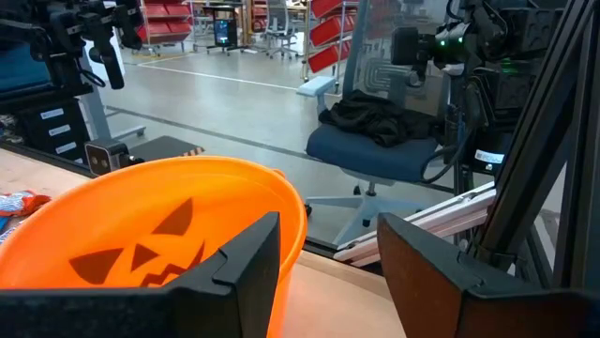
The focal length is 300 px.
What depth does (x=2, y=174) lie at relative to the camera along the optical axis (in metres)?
0.40

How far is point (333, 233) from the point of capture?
1730mm

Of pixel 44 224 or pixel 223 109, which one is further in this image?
pixel 223 109

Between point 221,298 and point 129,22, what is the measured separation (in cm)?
75.9

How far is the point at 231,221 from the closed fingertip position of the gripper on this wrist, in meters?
0.14

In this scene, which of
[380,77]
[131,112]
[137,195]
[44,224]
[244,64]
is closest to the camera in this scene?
[44,224]

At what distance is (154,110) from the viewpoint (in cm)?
347.0

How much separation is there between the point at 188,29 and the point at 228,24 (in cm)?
76.2

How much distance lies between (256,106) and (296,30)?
2396mm

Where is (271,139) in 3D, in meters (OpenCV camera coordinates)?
(-0.303, -0.315, 2.949)

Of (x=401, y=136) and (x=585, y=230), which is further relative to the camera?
(x=401, y=136)

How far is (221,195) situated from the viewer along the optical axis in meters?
0.23

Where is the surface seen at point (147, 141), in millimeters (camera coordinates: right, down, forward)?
(-1482, -293, 2887)

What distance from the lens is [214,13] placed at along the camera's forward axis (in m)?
5.72

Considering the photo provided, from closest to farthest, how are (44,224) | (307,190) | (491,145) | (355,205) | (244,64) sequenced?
1. (44,224)
2. (491,145)
3. (355,205)
4. (307,190)
5. (244,64)

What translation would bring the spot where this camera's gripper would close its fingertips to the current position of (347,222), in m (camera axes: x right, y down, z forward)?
(0.256, 0.284, 1.699)

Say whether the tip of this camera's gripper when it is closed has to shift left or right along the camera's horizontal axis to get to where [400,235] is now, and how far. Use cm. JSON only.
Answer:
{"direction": "right", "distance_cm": 1.8}

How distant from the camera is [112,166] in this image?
1.239 feet

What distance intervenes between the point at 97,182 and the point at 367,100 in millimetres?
1499

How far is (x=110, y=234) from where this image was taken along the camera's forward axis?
0.667 feet

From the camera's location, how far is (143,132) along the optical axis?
3051 millimetres

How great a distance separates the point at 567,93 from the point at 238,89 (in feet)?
14.43

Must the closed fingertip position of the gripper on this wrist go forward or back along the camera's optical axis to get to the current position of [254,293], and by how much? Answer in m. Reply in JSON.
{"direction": "back", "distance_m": 0.040}

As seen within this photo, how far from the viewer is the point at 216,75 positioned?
481.6 cm

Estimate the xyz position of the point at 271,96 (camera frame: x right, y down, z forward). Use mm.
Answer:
(-422, -1021, 4099)

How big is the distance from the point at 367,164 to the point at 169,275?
44.04 inches
